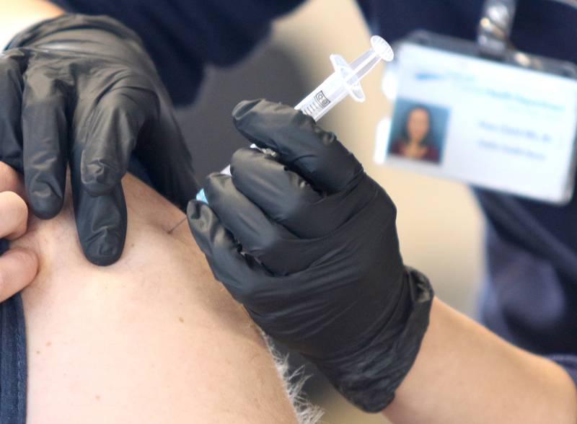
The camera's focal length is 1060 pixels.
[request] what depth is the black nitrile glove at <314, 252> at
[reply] Looks like 47.4 cm.
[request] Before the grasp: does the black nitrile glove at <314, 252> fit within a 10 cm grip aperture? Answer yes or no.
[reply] Yes
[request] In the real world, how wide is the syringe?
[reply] It measures about 2.3 cm.
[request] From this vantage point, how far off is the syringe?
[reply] 47.5 cm or so.
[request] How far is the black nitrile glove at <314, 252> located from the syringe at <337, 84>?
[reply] Looks like 7.6 cm.
